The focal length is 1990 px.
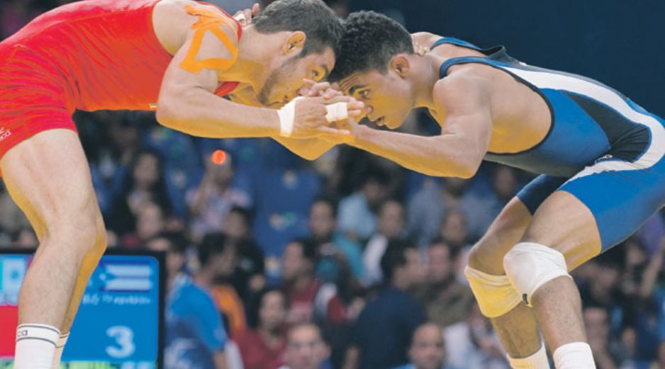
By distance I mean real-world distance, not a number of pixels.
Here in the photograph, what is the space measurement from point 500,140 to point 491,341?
5.07 m

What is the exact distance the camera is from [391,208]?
1467 centimetres

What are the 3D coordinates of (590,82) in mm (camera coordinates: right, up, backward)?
(1085, 429, -8363)

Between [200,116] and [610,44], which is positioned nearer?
[200,116]

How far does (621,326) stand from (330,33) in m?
6.32

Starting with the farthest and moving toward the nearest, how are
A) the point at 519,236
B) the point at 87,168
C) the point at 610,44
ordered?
the point at 610,44, the point at 519,236, the point at 87,168

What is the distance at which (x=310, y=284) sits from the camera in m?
13.5

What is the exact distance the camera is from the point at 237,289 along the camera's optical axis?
13.4m

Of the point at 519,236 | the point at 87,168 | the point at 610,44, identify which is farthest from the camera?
the point at 610,44

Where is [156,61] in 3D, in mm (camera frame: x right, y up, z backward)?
(-679, 476, -7675)

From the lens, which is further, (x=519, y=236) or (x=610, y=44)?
(x=610, y=44)

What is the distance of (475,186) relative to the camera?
51.1 ft

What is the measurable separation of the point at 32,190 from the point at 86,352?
80.2 inches

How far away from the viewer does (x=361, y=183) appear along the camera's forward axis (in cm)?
1534

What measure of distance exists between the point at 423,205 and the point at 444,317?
1.87 metres

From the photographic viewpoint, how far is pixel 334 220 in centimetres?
1428

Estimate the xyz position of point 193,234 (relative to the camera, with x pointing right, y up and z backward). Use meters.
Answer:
(-0.99, -0.35, -14.22)

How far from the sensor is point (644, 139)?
8.14 metres

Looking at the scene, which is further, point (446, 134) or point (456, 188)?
point (456, 188)

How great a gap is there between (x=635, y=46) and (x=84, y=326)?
8735 mm

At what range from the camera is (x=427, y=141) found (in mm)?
7415

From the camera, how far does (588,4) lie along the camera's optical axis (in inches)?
654

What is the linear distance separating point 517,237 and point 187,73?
6.40 feet
